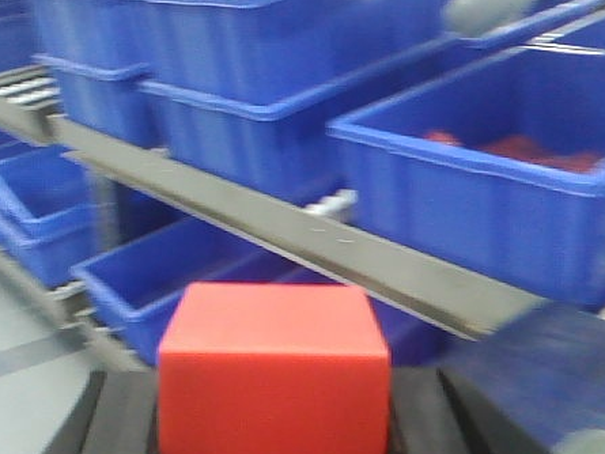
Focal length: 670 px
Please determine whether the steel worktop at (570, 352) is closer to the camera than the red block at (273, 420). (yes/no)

No

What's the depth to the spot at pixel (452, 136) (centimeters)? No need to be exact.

About 108 cm.

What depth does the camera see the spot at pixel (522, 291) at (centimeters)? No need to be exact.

79 cm, roughly.

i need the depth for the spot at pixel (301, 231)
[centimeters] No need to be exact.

Maybe 105 cm.

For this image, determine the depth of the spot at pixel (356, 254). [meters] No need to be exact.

Around 0.97 m.

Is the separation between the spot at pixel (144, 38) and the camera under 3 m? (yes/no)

Yes

